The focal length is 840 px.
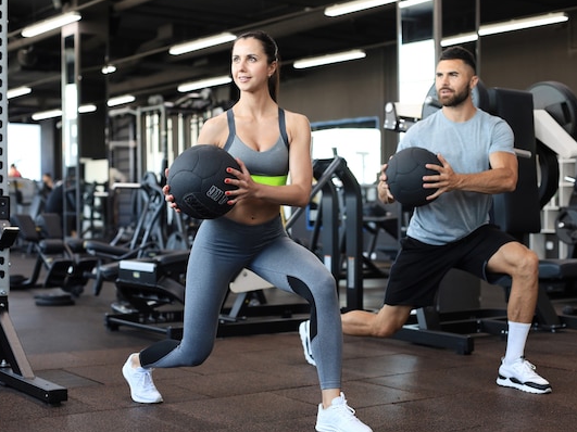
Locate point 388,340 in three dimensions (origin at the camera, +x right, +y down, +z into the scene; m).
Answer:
(0.56, 0.69, 4.69)

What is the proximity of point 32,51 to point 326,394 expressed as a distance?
560 inches

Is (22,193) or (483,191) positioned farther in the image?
(22,193)

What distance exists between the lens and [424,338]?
4.41 m

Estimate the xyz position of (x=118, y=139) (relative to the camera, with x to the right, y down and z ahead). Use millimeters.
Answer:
(-3277, -1481, 16324)

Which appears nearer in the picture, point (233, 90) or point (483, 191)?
point (483, 191)

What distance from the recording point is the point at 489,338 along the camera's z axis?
4.75 m

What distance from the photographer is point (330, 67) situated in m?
14.9

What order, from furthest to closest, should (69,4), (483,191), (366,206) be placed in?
(69,4) > (366,206) > (483,191)

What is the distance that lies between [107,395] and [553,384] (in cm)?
179

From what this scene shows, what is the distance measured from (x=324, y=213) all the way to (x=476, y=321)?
3.58ft

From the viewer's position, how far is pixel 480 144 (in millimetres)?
3430

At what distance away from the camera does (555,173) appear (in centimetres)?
490

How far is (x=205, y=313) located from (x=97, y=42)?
10577 millimetres

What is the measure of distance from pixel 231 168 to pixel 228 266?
16.9 inches

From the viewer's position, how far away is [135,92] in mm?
18131

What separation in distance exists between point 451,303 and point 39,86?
15960mm

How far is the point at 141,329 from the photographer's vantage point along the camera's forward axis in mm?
4894

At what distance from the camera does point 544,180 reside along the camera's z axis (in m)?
4.90

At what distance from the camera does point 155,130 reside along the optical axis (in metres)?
15.6

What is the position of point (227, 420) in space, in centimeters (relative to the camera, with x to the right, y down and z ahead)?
(-20, 68, 281)

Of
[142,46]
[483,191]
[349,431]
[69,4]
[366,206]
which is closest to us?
[349,431]

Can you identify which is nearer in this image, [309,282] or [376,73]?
[309,282]
